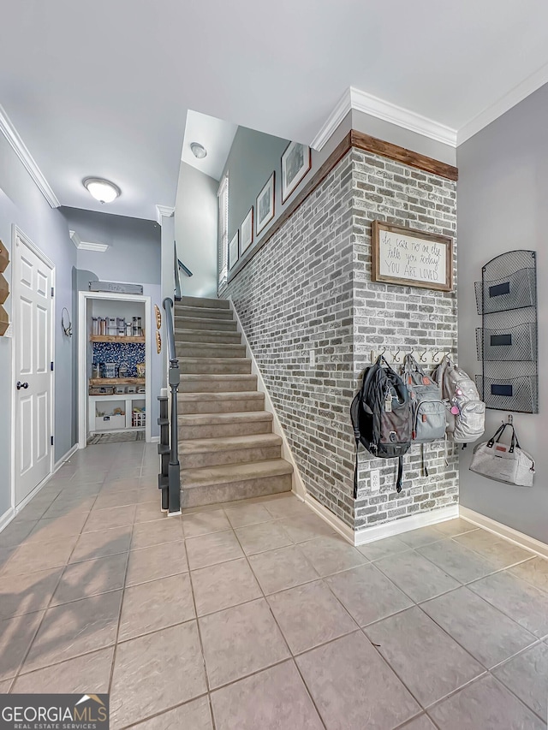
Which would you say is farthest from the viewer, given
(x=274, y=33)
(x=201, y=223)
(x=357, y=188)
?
(x=201, y=223)

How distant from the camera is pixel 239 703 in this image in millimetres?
1087

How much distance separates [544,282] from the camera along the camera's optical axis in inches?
73.7

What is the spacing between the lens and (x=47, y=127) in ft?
7.77

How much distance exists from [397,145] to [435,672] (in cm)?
283

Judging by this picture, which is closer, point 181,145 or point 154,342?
point 181,145

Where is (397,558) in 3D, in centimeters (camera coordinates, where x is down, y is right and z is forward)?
(115, 73, 189)

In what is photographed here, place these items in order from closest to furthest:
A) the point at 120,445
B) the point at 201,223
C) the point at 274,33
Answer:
the point at 274,33 < the point at 120,445 < the point at 201,223

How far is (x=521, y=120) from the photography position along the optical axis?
1976 millimetres

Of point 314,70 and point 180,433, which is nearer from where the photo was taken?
point 314,70

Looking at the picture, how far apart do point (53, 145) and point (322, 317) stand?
257 centimetres

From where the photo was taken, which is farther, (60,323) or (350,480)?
(60,323)

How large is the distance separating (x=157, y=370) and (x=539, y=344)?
4432mm

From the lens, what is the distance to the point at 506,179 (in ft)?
6.76

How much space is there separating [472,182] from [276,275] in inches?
68.9

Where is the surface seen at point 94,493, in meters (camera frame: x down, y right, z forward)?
(1.15, -1.61, 2.87)

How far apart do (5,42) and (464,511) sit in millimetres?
4091

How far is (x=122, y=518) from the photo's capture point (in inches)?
94.1

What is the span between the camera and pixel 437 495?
2324 millimetres

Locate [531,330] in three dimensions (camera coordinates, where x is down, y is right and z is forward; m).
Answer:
(-0.20, 1.53, 1.90)

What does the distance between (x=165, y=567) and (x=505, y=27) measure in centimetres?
340

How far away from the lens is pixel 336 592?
63.2 inches

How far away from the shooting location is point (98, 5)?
155cm
